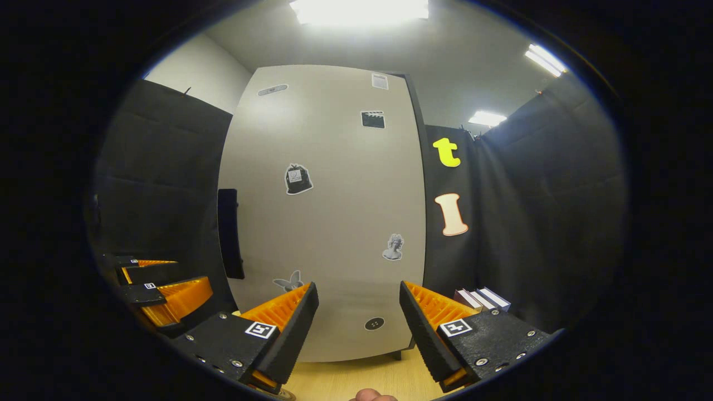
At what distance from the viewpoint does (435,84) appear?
157.2 cm

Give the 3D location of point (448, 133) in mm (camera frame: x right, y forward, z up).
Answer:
(690, 1132, 616)

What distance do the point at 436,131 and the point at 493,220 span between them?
0.82 meters

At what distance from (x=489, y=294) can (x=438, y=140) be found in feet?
3.70

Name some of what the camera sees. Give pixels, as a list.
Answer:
- handle (229, 233)
- light wooden tabletop (356, 379)

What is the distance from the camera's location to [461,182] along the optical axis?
986 millimetres

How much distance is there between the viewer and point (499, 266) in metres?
0.68

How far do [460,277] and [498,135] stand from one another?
3.369ft

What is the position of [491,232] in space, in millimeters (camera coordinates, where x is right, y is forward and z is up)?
(762, 798, -180)

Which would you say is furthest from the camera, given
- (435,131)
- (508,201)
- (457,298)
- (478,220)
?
(435,131)

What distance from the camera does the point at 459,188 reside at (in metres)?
0.97

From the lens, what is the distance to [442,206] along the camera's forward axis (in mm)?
928

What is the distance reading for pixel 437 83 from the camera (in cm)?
154.0

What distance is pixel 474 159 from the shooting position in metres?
1.03

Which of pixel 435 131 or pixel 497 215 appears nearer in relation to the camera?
pixel 497 215

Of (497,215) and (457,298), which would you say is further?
(497,215)

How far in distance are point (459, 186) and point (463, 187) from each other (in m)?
0.03

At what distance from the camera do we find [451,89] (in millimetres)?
1582
